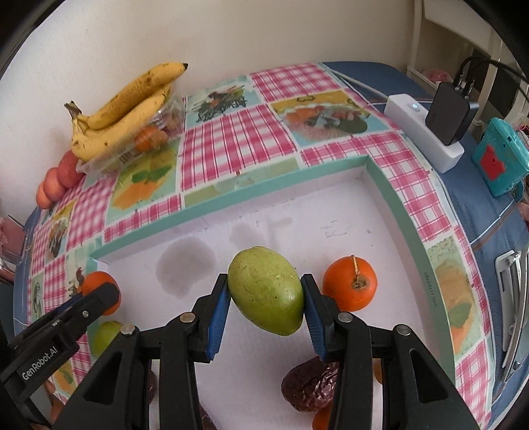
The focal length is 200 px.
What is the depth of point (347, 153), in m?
0.175
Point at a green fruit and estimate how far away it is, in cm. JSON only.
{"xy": [263, 282], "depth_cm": 9.5}
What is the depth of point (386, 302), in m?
0.123
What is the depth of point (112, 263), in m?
0.177
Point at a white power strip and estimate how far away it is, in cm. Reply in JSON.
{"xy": [403, 108], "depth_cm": 17.1}
